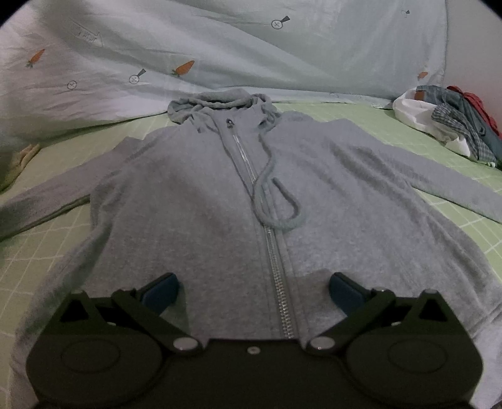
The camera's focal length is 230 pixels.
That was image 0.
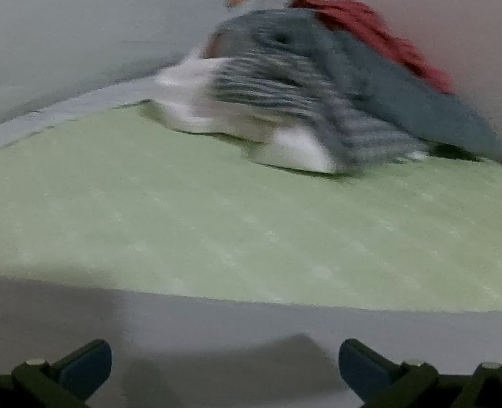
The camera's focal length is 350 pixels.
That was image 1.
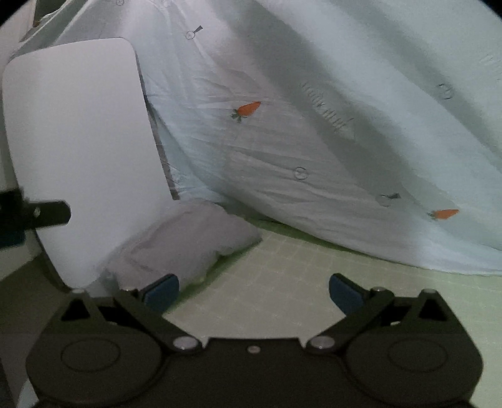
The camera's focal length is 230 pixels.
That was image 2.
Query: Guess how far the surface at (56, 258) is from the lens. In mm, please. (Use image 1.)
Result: Estimated at 213 millimetres.
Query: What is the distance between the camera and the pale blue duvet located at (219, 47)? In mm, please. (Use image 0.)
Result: 455 millimetres, roughly.
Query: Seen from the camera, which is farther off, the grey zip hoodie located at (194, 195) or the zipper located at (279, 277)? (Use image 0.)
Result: It's the grey zip hoodie.
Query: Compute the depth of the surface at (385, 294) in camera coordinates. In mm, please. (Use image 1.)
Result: Looks like 191 millimetres.
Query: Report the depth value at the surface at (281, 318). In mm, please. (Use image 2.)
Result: The surface at (281, 318) sits about 361 millimetres away.
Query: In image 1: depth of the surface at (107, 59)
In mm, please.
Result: Somewhere near 484 millimetres.
